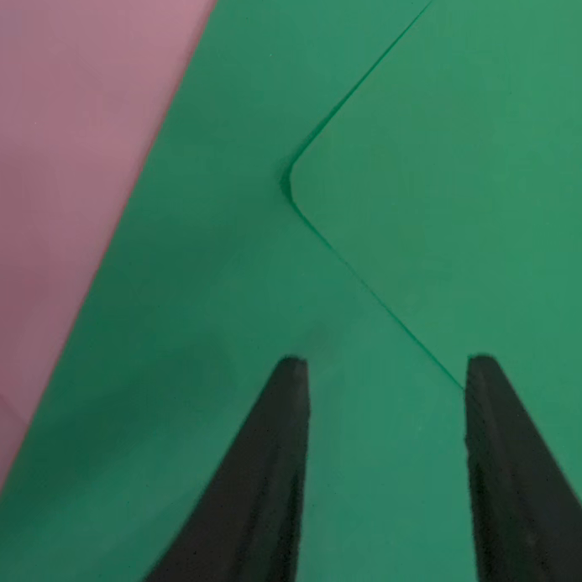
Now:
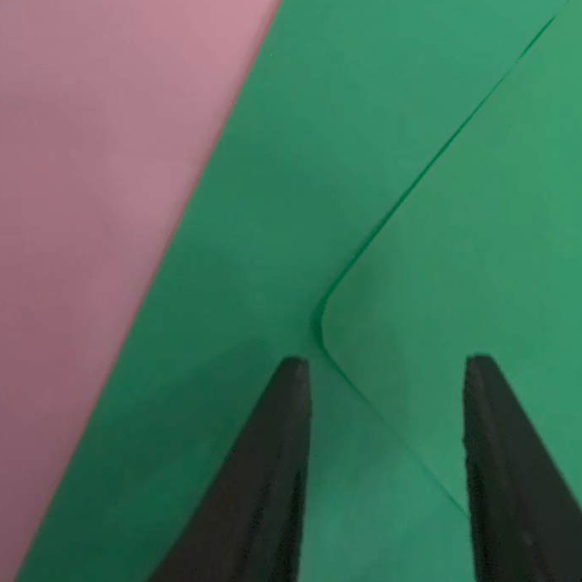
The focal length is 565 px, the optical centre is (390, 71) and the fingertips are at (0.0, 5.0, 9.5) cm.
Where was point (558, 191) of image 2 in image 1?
[484, 91]
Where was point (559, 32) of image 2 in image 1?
out of view
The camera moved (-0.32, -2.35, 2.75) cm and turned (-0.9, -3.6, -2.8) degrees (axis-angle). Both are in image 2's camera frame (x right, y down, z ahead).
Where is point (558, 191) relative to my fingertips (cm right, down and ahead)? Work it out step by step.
Same point in image 1: (484, 91)
Lens distortion: small
With the camera's turn undone = (484, 91) rotated by (0.9, 3.6, 2.8) degrees = (520, 88)
Parallax in y = 88 - 191 = -103 px
Pixels from centre = 88 - 71 = 17 px
Depth = (focal length · move down - pixels from centre · move ahead) / parallax = (565 · (-2.35) - 17 · 2.75) / (-103) = (-1327.75 - 46.75) / (-103) = -1374.5 / (-103) = 13.3 cm
Right of the camera = (x - centre x) · depth / focal length = (558 - 390) · 13.3 / 565 = 4.0 cm
Down from the camera = (y - centre y) · depth / focal length = (191 - 71) · 13.3 / 565 = 2.8 cm
Offset = (right, down, depth) - fingertips = (4.0, 2.8, 13.3) - (0.0, 5.0, 9.5) = (4.0, -2.2, 3.8) cm
Between the fingers? no
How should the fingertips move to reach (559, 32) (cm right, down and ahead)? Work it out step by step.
Same point in image 1: out of view, so can't triangulate
Estimated depth ≈ 15.0 cm
Right of the camera = (x - centre x) · depth / focal length = (559 - 390) · 15.0 / 565 = 4.5 cm
Down from the camera = (y - centre y) · depth / focal length = (32 - 71) · 15.0 / 565 = -1.0 cm
Offset = (right, down, depth) - fingertips = (4.5, -1.0, 15.0) - (0.0, 5.0, 9.5) = (4.5, -6.0, 5.5) cm
Between the fingers? no
